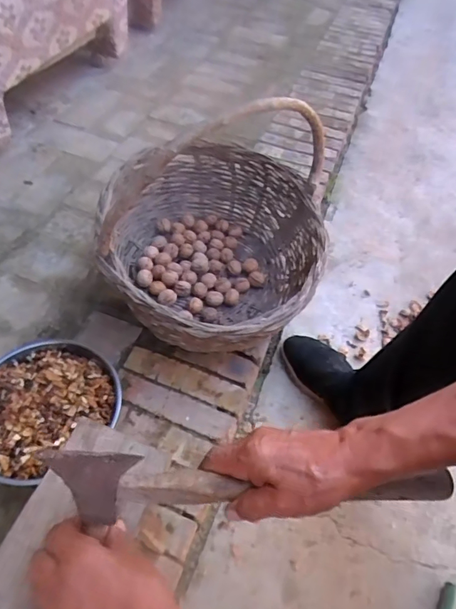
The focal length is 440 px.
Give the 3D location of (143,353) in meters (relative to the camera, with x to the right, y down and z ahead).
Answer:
(-0.158, 0.089, 0.823)

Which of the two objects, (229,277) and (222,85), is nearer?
(229,277)

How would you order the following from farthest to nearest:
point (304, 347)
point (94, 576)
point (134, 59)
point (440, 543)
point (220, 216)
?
1. point (134, 59)
2. point (220, 216)
3. point (304, 347)
4. point (440, 543)
5. point (94, 576)

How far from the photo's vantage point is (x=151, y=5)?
1528 mm

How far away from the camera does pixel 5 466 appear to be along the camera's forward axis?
0.620m

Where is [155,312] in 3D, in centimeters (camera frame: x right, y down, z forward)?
(-10.8, 1.0, 65.6)

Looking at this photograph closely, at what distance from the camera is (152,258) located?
2.884 ft

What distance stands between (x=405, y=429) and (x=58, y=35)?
49.48 inches

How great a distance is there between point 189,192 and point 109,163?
0.313 meters

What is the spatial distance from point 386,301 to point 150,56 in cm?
118.2

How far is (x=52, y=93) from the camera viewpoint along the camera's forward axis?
130.1 centimetres

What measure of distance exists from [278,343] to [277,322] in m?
0.226

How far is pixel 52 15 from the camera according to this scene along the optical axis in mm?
1063

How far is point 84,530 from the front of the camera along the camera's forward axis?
0.438 m

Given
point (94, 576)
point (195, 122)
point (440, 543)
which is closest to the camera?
point (94, 576)

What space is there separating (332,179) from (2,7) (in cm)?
91.1

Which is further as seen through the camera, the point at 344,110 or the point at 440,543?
the point at 344,110

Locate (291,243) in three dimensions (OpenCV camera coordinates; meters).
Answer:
(0.131, -0.126, 0.900)

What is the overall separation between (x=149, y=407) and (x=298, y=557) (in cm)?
32.3

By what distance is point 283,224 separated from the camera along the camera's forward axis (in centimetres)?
92.2

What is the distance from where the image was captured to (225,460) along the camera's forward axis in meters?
0.426

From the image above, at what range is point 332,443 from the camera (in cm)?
40.5

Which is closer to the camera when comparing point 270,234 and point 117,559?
point 117,559
